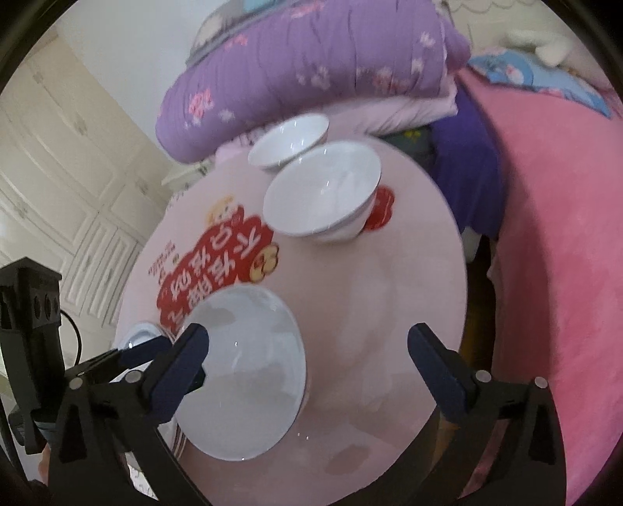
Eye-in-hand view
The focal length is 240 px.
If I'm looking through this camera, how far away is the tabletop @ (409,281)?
7.4 inches

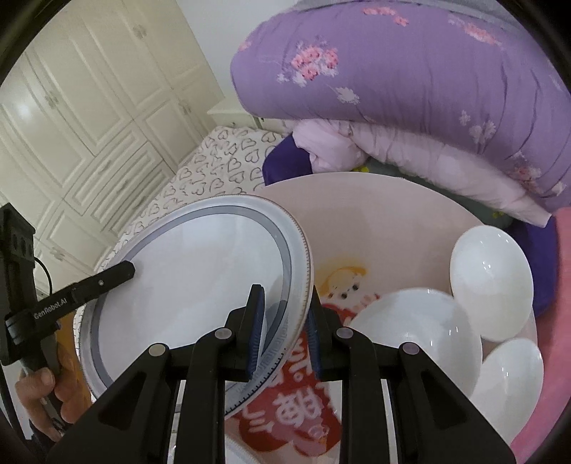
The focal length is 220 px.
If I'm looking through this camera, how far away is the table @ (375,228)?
10.2 inches

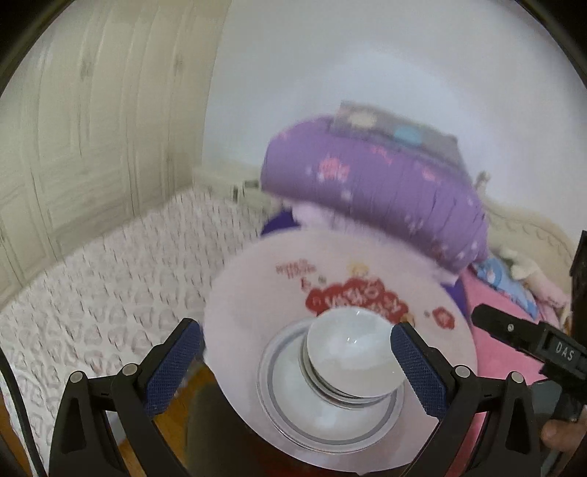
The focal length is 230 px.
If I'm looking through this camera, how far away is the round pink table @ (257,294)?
17.6 inches

